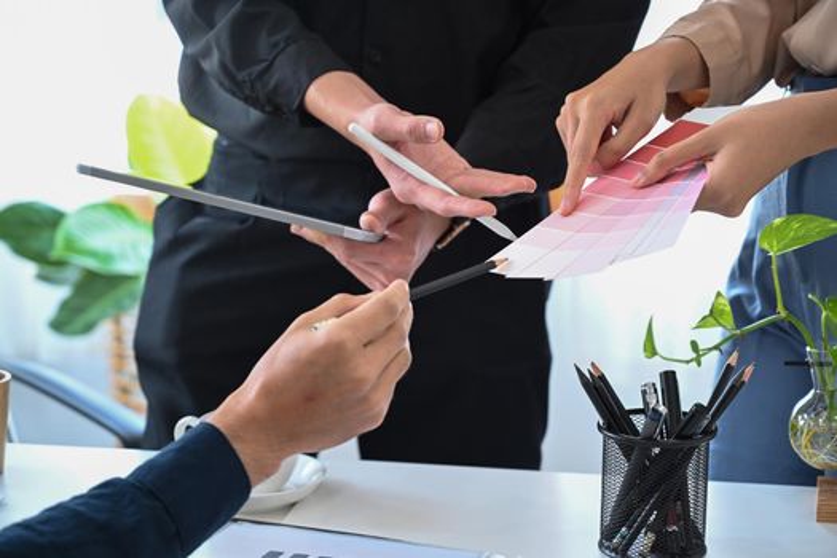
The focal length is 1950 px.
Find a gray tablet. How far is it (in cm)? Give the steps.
Pixel: (233, 203)
Edge pixels: (77, 168), (380, 238)
Size in the image = √((380 − 77)² + (238 − 168)²) = 311 px
Physical size ≈ 24.5 cm
Depth = focal length × physical size / size in the image = 1950 × 24.5 / 311 = 153.6 cm
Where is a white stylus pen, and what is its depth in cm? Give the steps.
Pixel: (421, 174)
Edge pixels: (349, 125), (515, 239)
Size in the image = √((515 − 349)² + (239 − 125)²) = 201 px
Physical size ≈ 16.6 cm
Depth = focal length × physical size / size in the image = 1950 × 16.6 / 201 = 161.0 cm
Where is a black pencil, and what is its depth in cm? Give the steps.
Pixel: (455, 278)
Edge pixels: (410, 295), (507, 260)
Size in the image = √((507 − 410)² + (295 − 260)²) = 103 px
Physical size ≈ 7.5 cm
Depth = focal length × physical size / size in the image = 1950 × 7.5 / 103 = 142.0 cm
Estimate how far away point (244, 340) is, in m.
2.007
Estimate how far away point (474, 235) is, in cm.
198.3
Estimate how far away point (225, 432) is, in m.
1.285
